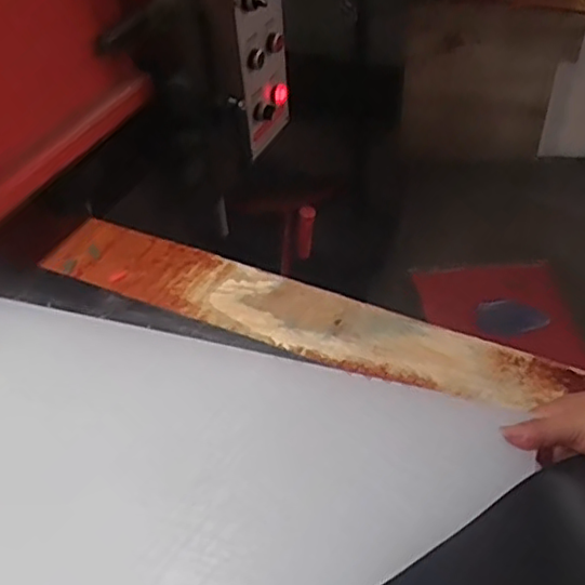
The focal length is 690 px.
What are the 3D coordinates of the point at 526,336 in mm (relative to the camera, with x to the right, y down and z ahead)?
(461, 88, 1348)

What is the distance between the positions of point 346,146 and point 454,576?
1.75 metres

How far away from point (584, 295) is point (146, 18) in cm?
107.3

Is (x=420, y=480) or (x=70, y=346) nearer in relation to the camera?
(x=420, y=480)

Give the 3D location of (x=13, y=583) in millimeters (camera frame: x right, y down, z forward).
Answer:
(-202, 211, 506)

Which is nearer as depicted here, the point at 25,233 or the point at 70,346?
the point at 70,346

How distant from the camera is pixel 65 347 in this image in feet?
2.17

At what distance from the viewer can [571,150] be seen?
2342 mm

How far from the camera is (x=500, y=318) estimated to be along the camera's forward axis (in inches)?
53.74

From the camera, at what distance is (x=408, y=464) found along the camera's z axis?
0.52m

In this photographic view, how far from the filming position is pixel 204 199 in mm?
1041

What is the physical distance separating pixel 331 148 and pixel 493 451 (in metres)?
1.76

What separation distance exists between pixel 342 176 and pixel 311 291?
4.997ft

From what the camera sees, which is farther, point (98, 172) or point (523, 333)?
point (523, 333)

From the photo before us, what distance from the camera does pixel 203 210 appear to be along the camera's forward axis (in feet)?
3.46

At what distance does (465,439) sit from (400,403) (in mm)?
59

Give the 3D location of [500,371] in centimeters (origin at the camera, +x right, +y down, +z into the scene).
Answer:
(20.4, 7.8, 67.3)

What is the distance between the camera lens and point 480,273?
1.54 metres

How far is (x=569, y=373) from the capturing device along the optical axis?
660 mm

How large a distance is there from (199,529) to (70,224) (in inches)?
19.86

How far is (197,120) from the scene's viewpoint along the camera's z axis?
96.2cm

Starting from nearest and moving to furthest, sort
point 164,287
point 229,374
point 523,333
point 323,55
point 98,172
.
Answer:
point 229,374 → point 164,287 → point 98,172 → point 523,333 → point 323,55

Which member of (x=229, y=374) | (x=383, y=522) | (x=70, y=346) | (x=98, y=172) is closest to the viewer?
(x=383, y=522)
